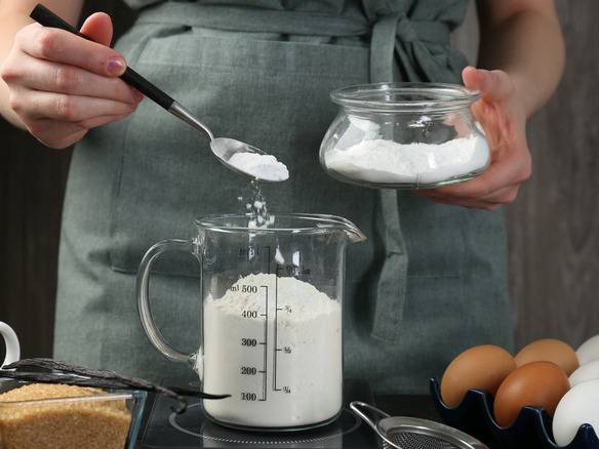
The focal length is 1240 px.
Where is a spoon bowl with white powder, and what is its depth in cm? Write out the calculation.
Position in the image: (218, 146)
Edge pixels: (34, 8), (280, 180)
Span in pixels = √((280 − 34)² + (180 − 8)²) = 300 px
True span ≈ 20.1 cm
Distance from the camera = focal length × true span ÷ span in pixels = 1240 × 20.1 ÷ 300 = 83.1 cm
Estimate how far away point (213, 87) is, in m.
0.936
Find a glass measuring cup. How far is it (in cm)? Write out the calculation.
Position in the image: (265, 317)
Edge pixels: (252, 214), (273, 427)
Span in pixels = √((273 − 252)² + (427 − 214)²) = 214 px
True span ≈ 13.0 cm
Distance from the camera = focal length × true span ÷ span in pixels = 1240 × 13.0 ÷ 214 = 75.3 cm
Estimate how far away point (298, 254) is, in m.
0.756
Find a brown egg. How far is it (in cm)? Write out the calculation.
Position in the image: (475, 372)
Edge pixels: (441, 392), (510, 353)
Span in pixels = √((510 − 441)² + (392 − 353)²) = 79 px
True span ≈ 5.0 cm
Distance from the camera = focal length × true span ÷ span in pixels = 1240 × 5.0 ÷ 79 = 78.5 cm
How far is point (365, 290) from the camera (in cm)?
95.4
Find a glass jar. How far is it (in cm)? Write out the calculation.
Position in the image: (405, 136)
Edge pixels: (325, 136), (483, 134)
Span in pixels = √((483 − 325)² + (136 − 134)²) = 158 px
True span ≈ 10.0 cm
Distance from the camera = focal length × true span ÷ span in pixels = 1240 × 10.0 ÷ 158 = 78.5 cm
